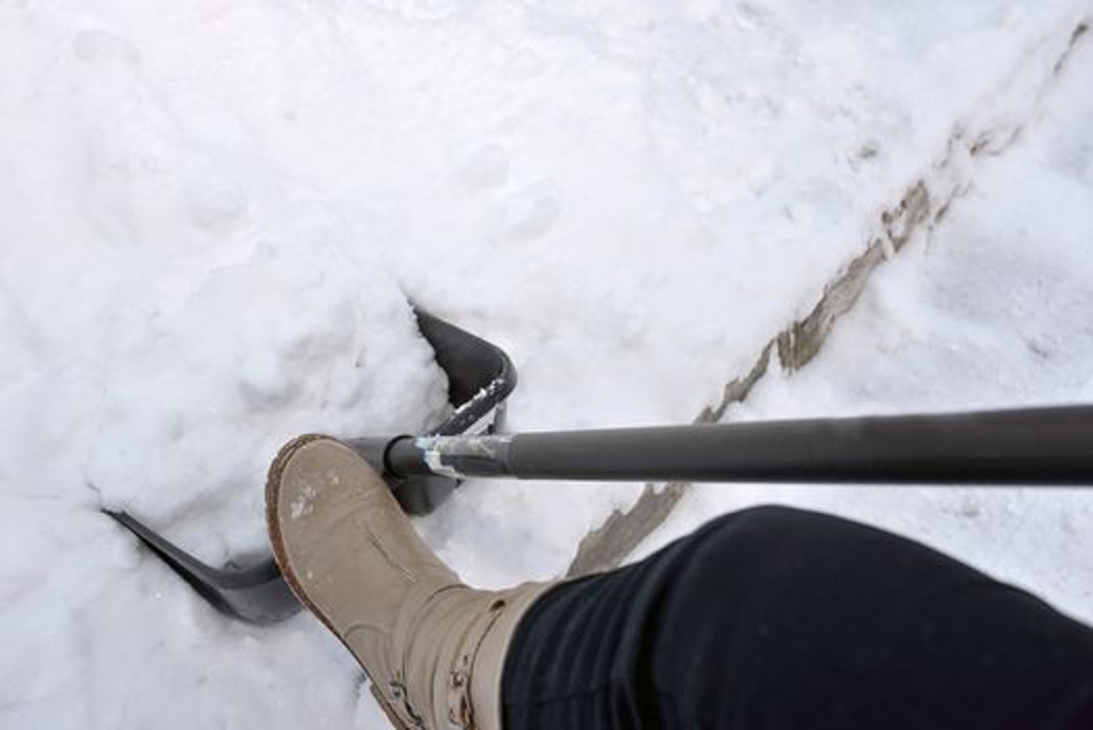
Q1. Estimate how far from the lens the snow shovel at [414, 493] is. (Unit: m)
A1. Looks like 1.133 metres.

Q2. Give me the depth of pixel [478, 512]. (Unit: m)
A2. Close to 1.141 metres.

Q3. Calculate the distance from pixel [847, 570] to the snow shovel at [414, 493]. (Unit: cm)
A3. I'd say 48.7 centimetres.

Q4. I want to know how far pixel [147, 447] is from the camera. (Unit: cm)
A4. About 104.4 centimetres.

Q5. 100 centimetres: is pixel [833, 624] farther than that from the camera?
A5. No

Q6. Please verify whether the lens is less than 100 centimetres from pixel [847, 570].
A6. Yes

